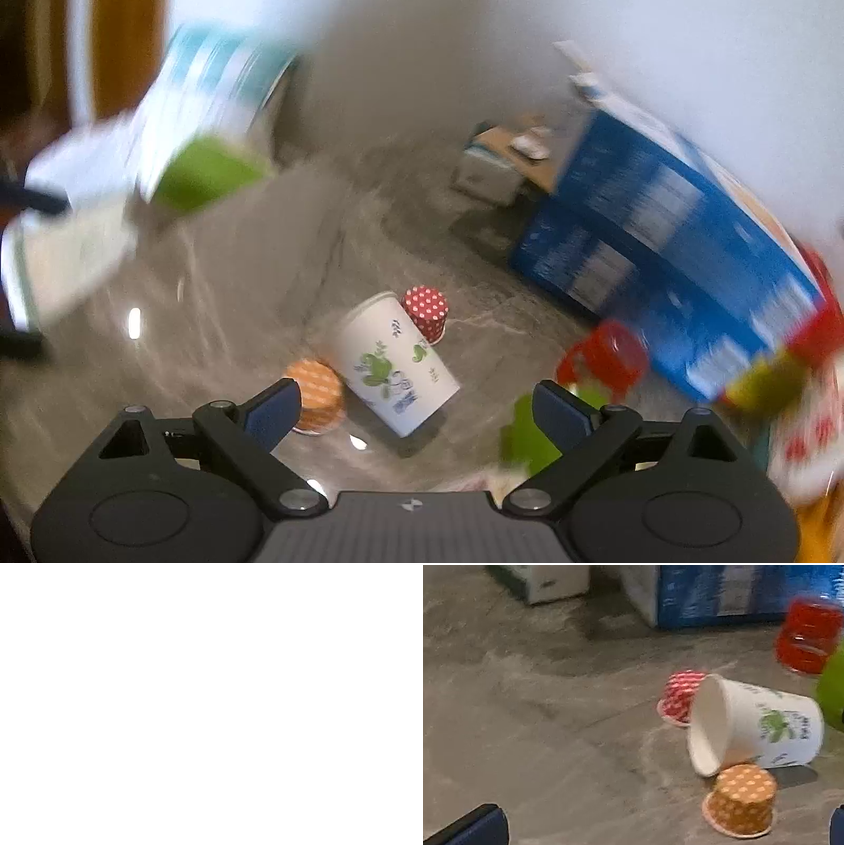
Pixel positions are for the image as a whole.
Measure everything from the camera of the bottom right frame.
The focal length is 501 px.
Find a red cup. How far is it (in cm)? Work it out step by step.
Pixel: (809, 635)
Opposite edges: (795, 672), (824, 597)
Apparent size = √((824 - 795)² + (672 - 597)²) = 80 px
Actual size ≈ 8.2 cm
Depth = focal length × actual size / apparent size = 501 × 8.2 / 80 = 51.4 cm
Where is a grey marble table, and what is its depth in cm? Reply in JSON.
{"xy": [534, 702], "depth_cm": 41.1}
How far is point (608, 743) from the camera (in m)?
0.38
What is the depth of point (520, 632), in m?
0.52
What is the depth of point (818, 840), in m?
0.31
